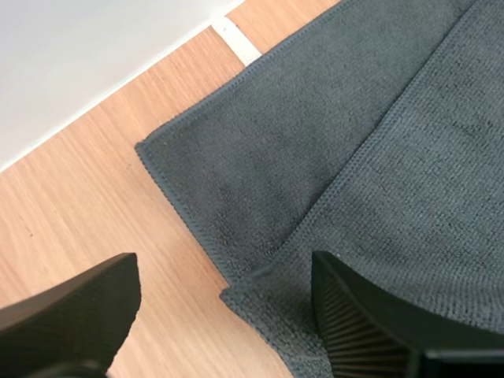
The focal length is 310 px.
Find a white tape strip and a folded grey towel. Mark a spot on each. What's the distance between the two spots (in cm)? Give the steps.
White tape strip: pixel (237, 40), depth ≈ 16.7 cm
Folded grey towel: pixel (378, 142), depth ≈ 15.6 cm
Gap in the image plane ≈ 9.2 cm
Depth gap = 16.7 − 15.6 = 1.1 cm
Distance = √(gap in the image plane² + depth gap²) = √(9.2² + 1.1²) = 9.3 cm
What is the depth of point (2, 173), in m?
0.158
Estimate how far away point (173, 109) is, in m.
0.162
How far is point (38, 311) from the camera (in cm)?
6.7
